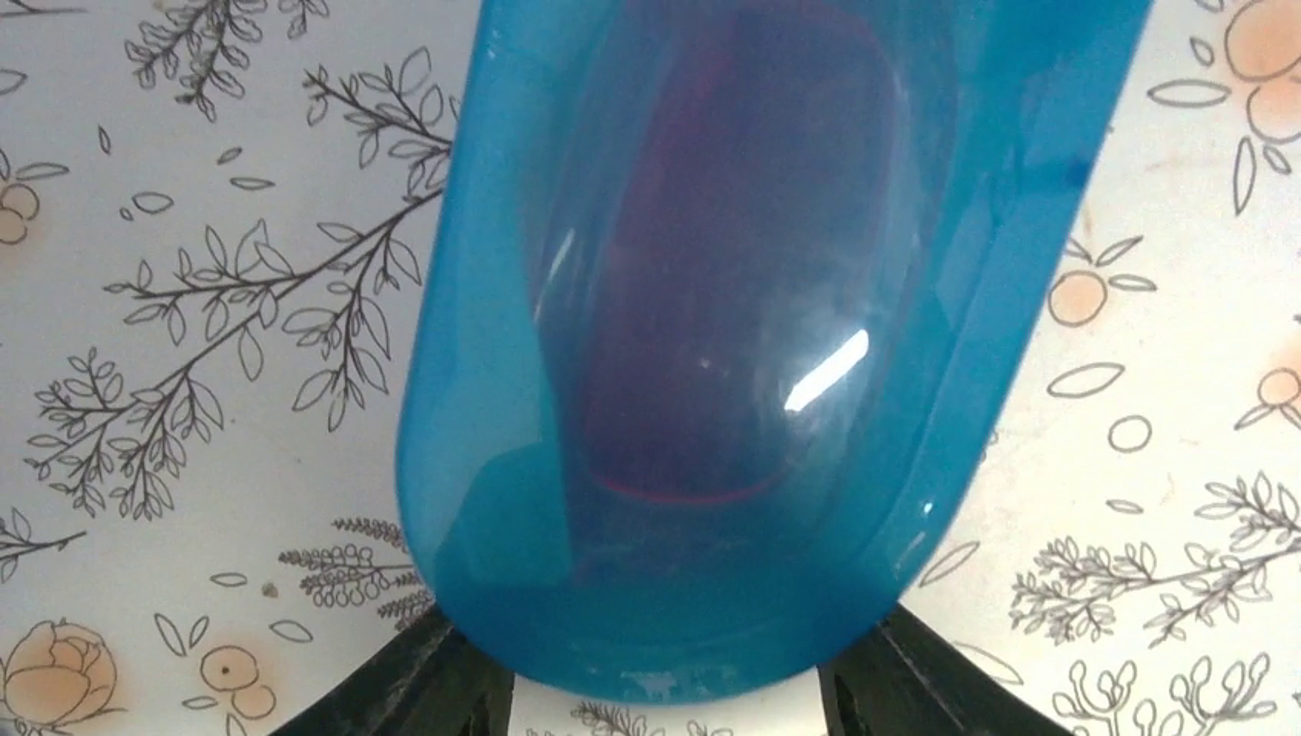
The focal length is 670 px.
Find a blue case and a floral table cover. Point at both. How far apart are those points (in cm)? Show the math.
Blue case: pixel (766, 184), depth ≈ 9.2 cm
Floral table cover: pixel (227, 129), depth ≈ 8.9 cm
Offset across the image ≈ 7.4 cm
Depth offset = 9.2 - 8.9 = 0.3 cm
Distance = sqrt(offset across the image^2 + depth offset^2) = sqrt(7.4^2 + 0.3^2) = 7.4 cm
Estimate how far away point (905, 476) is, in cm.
10.1
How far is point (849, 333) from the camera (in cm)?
9.6
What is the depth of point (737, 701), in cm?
10.5
